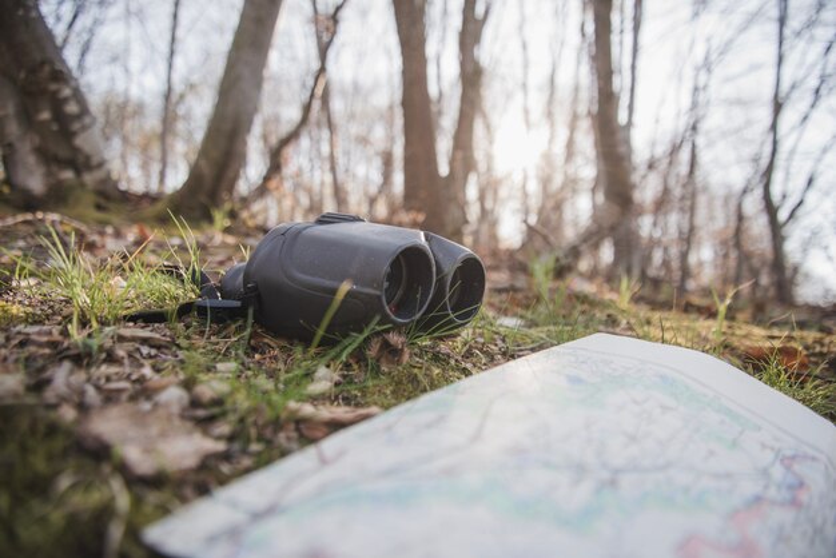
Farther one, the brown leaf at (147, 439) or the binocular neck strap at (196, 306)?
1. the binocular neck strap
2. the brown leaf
1.
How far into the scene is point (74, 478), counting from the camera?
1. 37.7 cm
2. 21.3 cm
2.
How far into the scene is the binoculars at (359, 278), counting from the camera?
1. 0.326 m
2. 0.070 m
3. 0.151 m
1.
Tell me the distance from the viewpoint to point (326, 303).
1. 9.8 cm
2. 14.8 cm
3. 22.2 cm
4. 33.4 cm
4.
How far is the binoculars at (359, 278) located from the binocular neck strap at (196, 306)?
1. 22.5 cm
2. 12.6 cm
2.
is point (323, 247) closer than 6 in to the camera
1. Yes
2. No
2.
